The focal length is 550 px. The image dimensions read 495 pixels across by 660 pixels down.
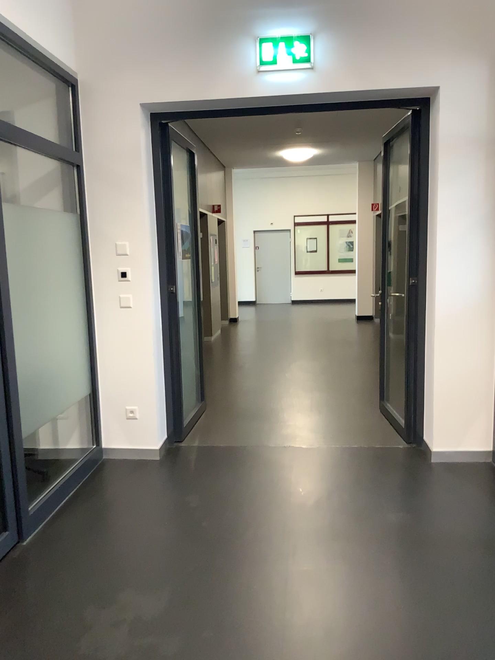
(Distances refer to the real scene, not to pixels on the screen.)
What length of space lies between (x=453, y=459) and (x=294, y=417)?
141cm

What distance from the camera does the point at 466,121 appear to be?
11.3ft

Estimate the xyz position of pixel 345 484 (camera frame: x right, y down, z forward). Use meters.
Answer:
(0.60, 0.97, 3.43)

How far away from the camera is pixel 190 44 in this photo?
355 cm

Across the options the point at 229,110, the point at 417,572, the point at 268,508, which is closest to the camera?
the point at 417,572

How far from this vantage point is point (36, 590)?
8.01 feet

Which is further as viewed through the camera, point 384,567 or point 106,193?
point 106,193

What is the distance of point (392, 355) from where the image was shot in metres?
4.52

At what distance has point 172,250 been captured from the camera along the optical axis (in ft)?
13.1

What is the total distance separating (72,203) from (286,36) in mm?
1772

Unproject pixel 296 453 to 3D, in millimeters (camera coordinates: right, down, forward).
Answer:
(345, 904, 3961)

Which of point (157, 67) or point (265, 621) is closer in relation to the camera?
point (265, 621)

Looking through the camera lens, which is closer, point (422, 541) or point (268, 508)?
point (422, 541)

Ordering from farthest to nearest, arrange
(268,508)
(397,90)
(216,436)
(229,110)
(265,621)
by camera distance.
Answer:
(216,436), (229,110), (397,90), (268,508), (265,621)

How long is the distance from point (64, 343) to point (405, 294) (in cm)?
250

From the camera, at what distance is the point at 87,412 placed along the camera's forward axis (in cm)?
400

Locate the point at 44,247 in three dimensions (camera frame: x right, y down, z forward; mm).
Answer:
(-1388, -546, 3736)

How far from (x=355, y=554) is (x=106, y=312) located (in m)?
2.29

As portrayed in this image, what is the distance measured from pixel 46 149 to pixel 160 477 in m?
2.13

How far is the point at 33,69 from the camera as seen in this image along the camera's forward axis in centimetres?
363

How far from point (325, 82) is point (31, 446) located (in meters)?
3.18

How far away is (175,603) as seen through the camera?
2.33 m

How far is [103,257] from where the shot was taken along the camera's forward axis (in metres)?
3.81
